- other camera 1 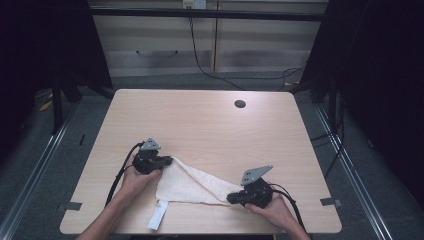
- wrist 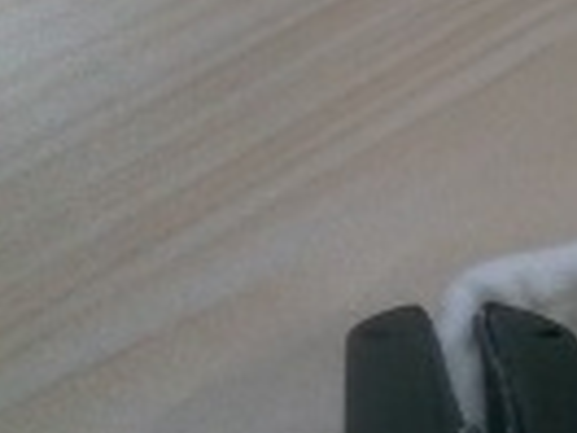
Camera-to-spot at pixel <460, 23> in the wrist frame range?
Approximately 15.7 cm
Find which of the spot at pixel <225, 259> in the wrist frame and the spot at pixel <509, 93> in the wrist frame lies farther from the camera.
The spot at pixel <509, 93> in the wrist frame
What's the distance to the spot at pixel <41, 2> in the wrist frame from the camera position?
Approximately 15.4 cm
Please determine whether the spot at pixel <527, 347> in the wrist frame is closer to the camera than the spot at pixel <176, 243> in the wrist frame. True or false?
True
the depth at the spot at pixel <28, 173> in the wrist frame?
Approximately 13.4 cm
